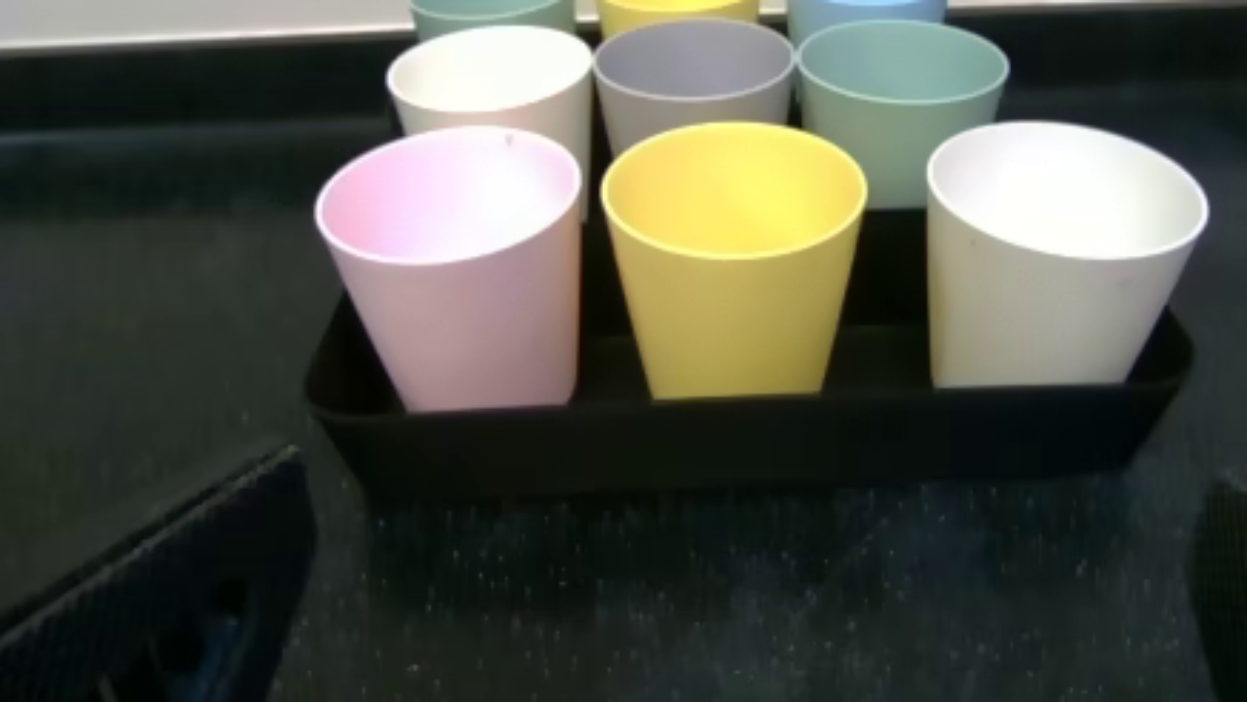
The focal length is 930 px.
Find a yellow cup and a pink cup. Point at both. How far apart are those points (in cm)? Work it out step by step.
Yellow cup: at (731, 195), depth ≈ 30.2 cm
Pink cup: at (446, 209), depth ≈ 29.7 cm
Difference in the image plane ≈ 9.2 cm
Depth difference = 30.2 − 29.7 = 0.5 cm
Total distance = √(difference in the image plane² + depth difference²) = √(9.2² + 0.5²) = 9.2 cm
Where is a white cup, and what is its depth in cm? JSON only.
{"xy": [1068, 212], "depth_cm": 29.6}
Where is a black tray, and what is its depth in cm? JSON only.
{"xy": [888, 429], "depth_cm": 26.7}
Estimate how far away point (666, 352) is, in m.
0.273
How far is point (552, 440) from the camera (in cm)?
26.4
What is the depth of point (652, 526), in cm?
27.8
